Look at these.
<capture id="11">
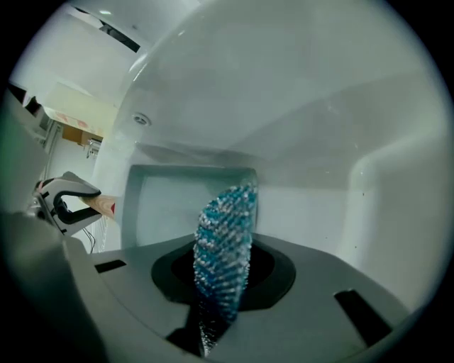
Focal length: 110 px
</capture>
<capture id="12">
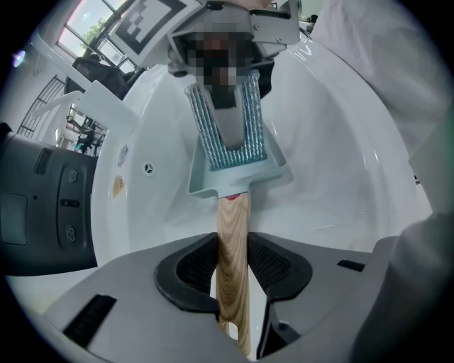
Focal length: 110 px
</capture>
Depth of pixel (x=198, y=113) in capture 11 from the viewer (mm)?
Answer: 82
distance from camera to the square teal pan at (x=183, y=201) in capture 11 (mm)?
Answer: 156
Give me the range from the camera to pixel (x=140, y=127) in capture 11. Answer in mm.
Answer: 118
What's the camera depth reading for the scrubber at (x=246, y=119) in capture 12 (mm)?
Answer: 118
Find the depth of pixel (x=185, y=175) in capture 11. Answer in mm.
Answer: 161
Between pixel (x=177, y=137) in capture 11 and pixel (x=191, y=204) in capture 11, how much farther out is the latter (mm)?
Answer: 24
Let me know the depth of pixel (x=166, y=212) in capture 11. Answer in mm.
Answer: 154
